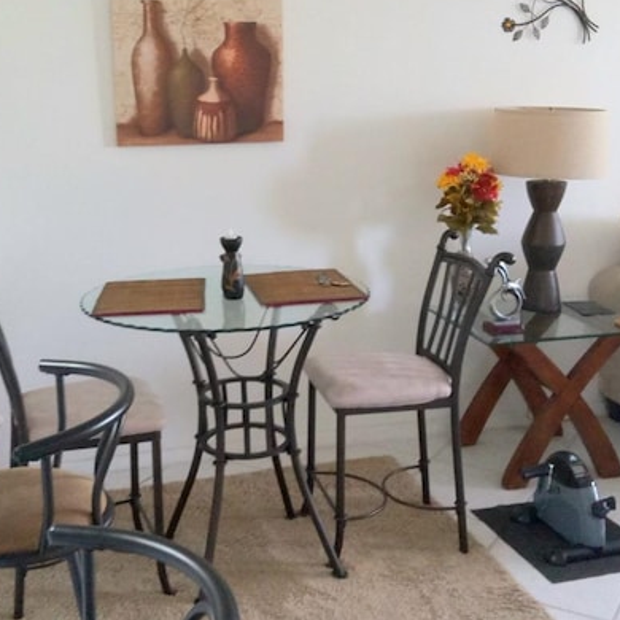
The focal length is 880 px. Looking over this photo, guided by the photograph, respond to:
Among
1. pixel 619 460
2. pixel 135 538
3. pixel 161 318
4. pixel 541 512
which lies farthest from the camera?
pixel 619 460

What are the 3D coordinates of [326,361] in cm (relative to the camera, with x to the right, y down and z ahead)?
(5, 17, 293)

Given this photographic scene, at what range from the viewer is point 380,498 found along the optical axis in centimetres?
323

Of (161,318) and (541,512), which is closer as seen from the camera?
(161,318)

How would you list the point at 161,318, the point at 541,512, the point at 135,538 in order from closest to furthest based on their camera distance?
the point at 135,538 → the point at 161,318 → the point at 541,512

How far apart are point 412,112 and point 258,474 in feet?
5.06

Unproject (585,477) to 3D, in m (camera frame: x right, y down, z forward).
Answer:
(0.86, 0.52, 2.83)

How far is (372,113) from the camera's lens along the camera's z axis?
11.3 feet

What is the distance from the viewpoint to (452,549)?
2.89 meters

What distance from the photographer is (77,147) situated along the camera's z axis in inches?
124

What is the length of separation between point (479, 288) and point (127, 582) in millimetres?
1390

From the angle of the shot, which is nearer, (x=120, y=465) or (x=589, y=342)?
(x=120, y=465)

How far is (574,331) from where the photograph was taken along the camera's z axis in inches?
130

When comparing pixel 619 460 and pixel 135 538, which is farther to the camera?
pixel 619 460

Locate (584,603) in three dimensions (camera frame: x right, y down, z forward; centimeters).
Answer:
(78, 84, 263)

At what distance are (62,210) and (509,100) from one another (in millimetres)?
1838

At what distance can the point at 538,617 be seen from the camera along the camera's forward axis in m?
2.54

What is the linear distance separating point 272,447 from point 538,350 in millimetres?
1180

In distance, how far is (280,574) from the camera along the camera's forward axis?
273 centimetres

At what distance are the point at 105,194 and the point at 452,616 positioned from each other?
1.86 metres

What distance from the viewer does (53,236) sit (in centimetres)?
321

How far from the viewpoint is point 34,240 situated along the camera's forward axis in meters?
3.19

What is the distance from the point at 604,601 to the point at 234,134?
6.51ft
